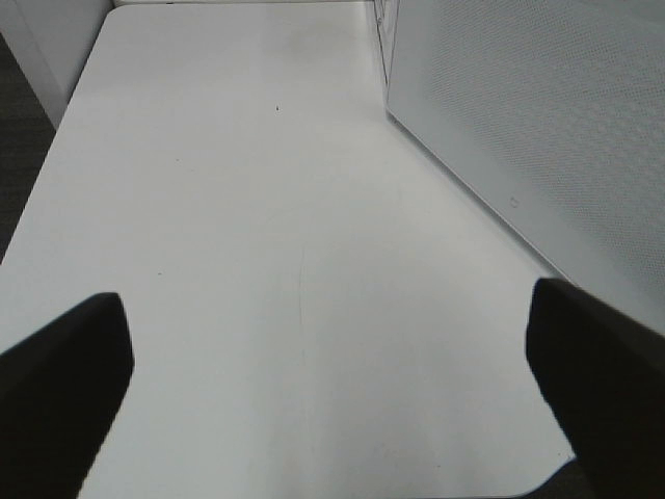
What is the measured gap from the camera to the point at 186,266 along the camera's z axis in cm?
44.2

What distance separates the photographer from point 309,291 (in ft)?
1.395

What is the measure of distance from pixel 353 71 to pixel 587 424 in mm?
562

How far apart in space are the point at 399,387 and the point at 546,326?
27.8 centimetres

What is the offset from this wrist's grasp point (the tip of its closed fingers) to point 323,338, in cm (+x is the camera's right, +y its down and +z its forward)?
(-0.5, 5.5, 27.8)

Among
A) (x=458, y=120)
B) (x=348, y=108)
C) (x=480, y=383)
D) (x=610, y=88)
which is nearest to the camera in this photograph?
(x=610, y=88)

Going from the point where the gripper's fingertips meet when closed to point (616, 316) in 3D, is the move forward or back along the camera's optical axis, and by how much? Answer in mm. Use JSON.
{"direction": "back", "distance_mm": 22}

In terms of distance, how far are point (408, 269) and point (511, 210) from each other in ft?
0.333

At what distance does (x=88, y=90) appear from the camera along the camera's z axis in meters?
0.596

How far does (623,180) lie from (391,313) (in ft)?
0.620

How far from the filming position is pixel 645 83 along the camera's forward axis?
0.284m

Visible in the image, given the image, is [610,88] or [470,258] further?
[470,258]

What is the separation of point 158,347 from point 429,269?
0.228 m

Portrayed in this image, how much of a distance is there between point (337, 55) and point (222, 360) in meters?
0.409

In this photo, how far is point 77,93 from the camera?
0.595 m

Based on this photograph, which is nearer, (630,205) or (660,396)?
(660,396)

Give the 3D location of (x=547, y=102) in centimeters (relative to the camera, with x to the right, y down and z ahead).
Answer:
(14.7, -8.4, 35.1)

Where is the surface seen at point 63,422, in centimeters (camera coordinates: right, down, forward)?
(-4.9, 3.6, 9.5)

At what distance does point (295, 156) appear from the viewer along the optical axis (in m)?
0.525

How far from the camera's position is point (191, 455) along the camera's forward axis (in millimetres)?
346

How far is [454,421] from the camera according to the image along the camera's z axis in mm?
361

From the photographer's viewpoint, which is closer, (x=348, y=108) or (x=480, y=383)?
(x=480, y=383)

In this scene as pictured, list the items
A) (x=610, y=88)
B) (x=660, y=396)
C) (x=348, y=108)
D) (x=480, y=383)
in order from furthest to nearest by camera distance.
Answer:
(x=348, y=108) → (x=480, y=383) → (x=610, y=88) → (x=660, y=396)

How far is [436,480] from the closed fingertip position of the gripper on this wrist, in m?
0.264

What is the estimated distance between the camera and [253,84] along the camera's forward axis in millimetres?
601

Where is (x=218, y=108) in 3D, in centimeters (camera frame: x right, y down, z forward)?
(-12.5, -13.2, 57.4)

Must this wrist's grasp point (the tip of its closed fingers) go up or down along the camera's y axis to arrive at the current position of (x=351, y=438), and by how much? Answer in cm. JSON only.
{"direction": "down", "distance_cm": 11.3}
